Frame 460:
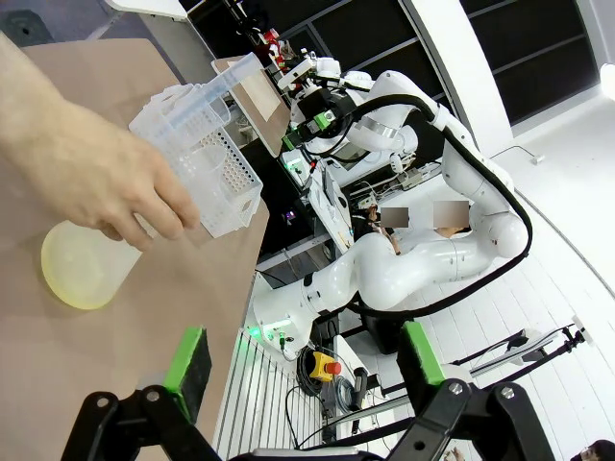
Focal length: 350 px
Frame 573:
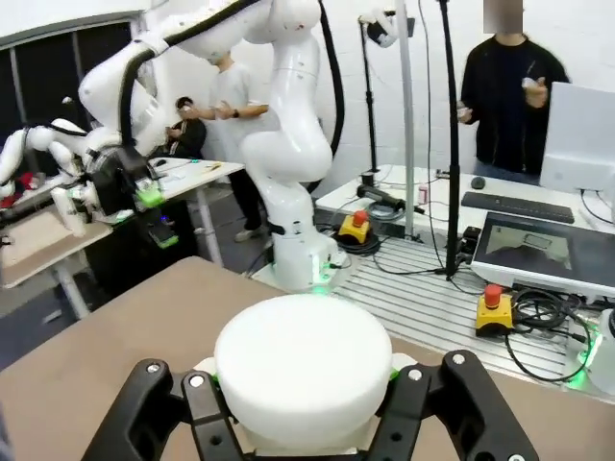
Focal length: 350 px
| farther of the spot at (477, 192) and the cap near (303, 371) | The spot at (477, 192). |
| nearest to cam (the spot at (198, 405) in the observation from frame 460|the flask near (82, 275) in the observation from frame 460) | The spot at (198, 405) in the observation from frame 460. |
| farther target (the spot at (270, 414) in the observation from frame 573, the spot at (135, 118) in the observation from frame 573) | The spot at (135, 118) in the observation from frame 573. |
